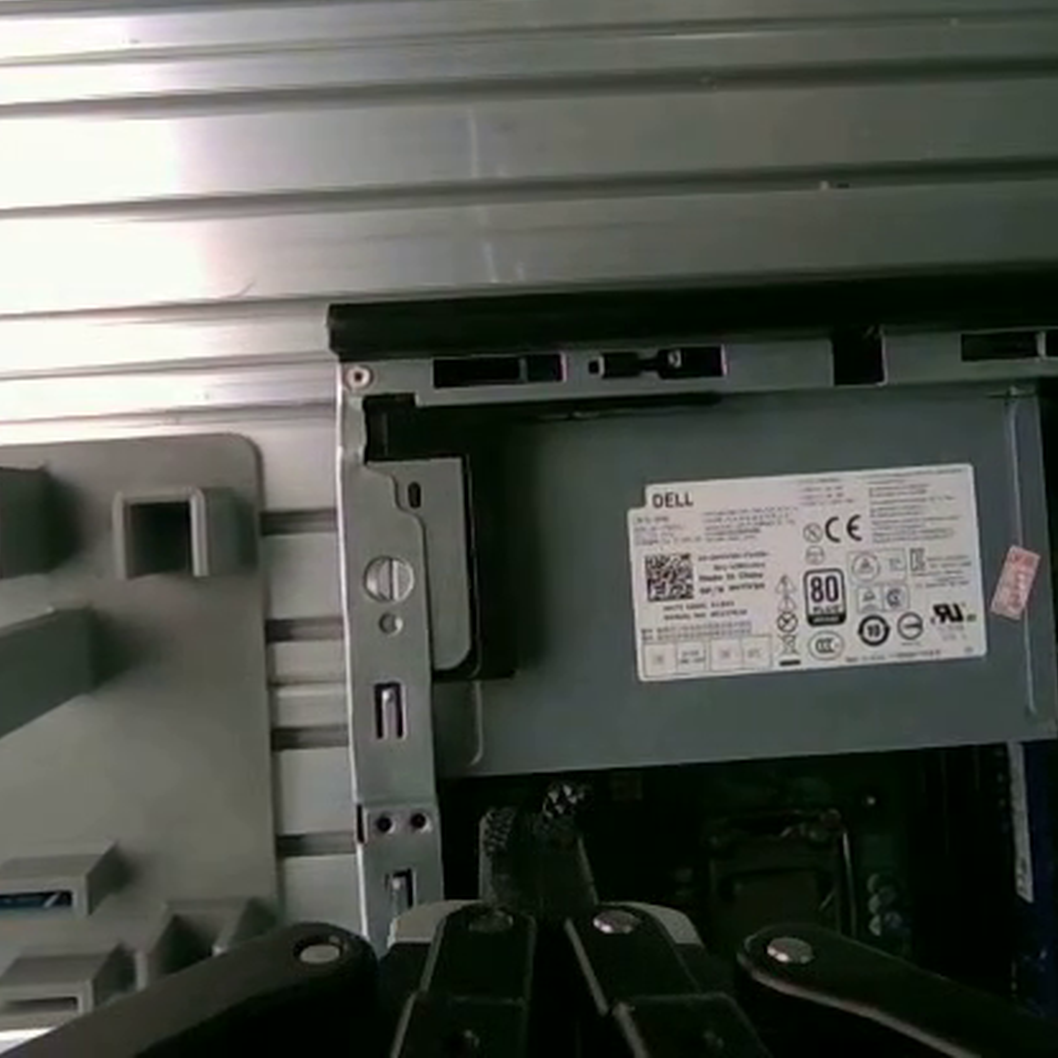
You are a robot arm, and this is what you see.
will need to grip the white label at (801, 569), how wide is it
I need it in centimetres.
About 4.2 centimetres, judging by the image.
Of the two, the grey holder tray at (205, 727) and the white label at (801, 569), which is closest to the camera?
Going with the white label.
